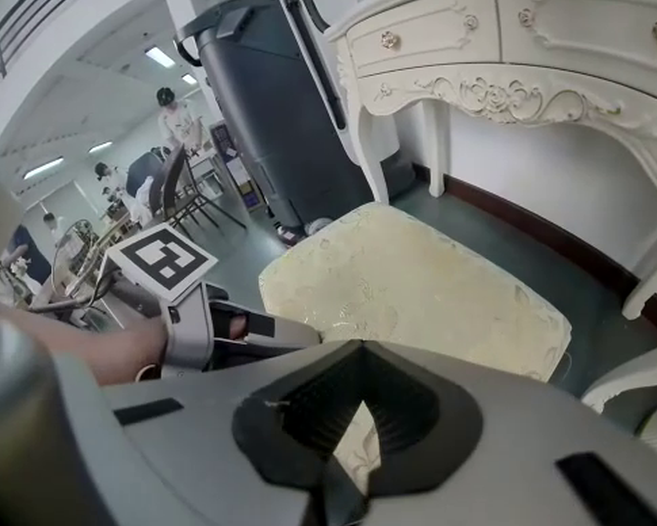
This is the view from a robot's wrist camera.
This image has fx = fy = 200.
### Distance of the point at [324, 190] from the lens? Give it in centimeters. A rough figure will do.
It's 83 centimeters away.

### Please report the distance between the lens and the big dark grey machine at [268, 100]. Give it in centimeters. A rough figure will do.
Looks like 59 centimeters.

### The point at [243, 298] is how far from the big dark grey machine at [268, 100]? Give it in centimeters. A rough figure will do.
87 centimeters or so.

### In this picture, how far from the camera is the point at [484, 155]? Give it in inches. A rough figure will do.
About 24 inches from the camera.

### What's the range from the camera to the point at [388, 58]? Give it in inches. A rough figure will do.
Its depth is about 11 inches.

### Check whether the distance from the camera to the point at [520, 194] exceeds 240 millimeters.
Yes.

